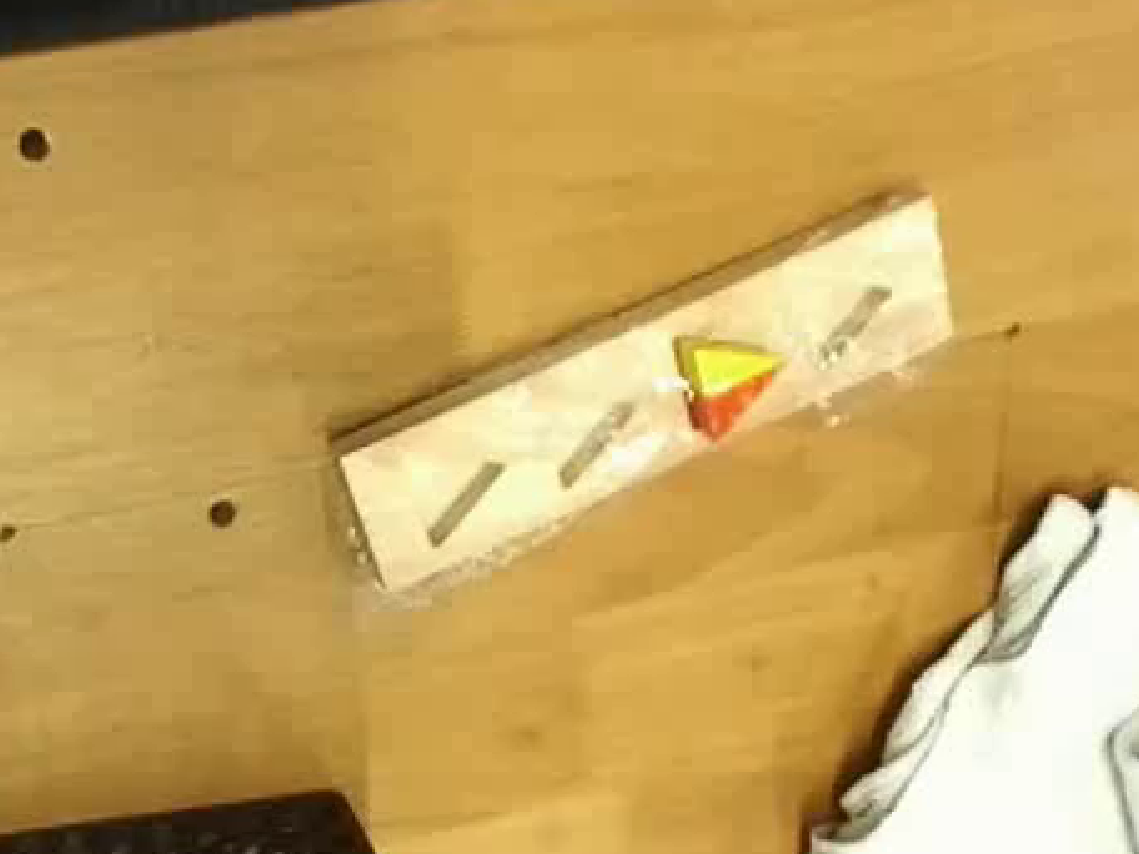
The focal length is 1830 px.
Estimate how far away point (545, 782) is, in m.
0.684
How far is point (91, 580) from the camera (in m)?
0.596
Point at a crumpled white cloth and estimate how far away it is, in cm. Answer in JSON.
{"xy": [1042, 800], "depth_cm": 73.6}
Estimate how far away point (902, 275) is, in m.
0.612
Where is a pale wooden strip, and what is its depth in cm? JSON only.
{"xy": [533, 458], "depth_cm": 59.9}
